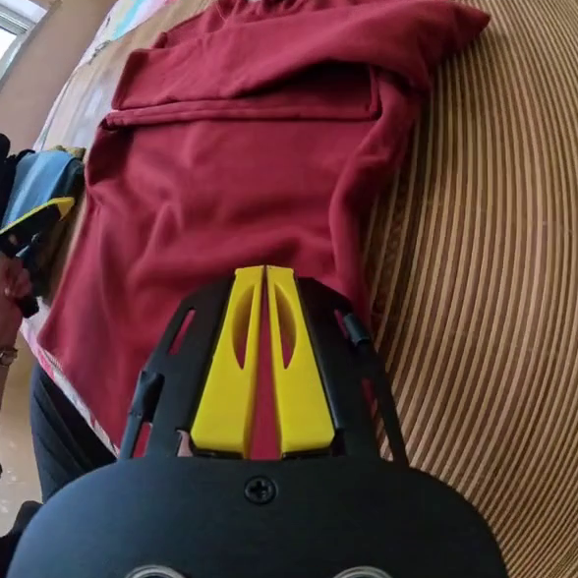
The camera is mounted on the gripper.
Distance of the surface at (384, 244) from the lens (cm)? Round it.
18 cm
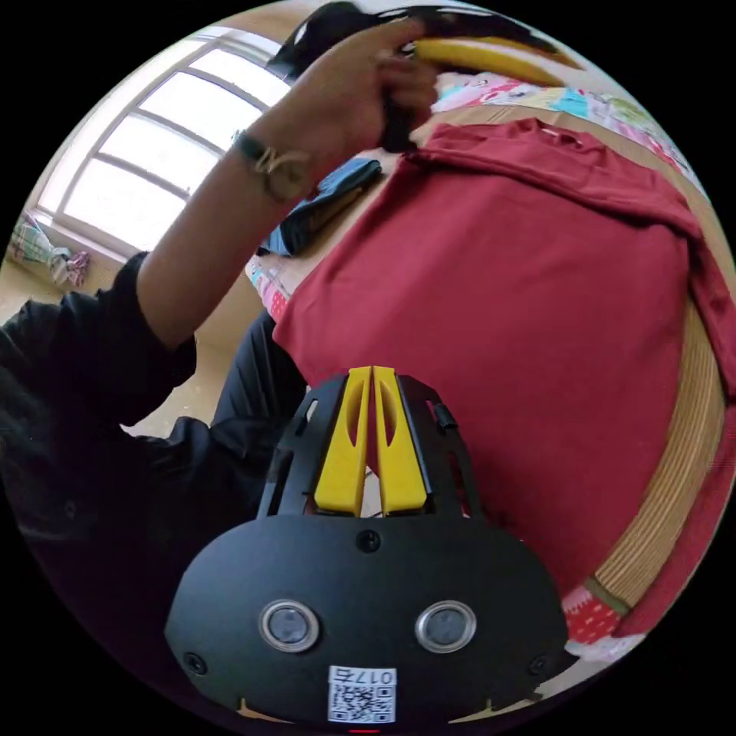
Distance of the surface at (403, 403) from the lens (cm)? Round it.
10 cm
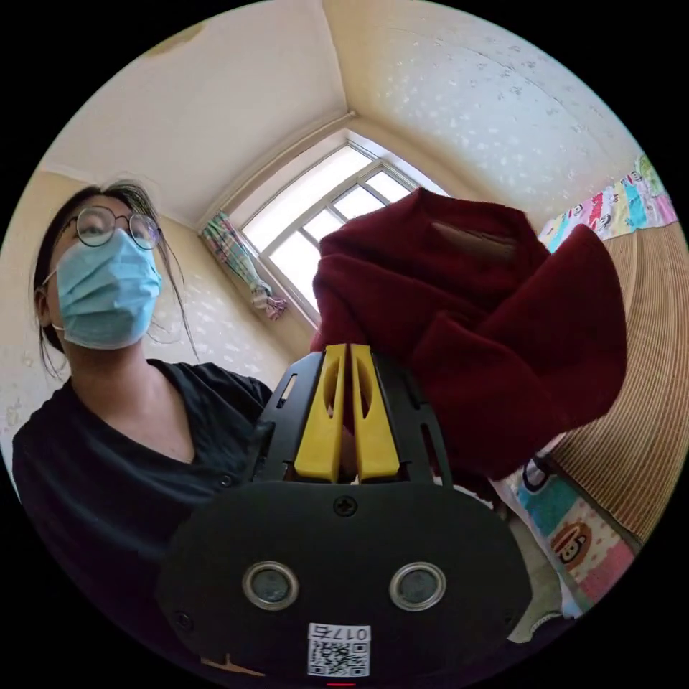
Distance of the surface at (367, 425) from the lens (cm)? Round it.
7 cm
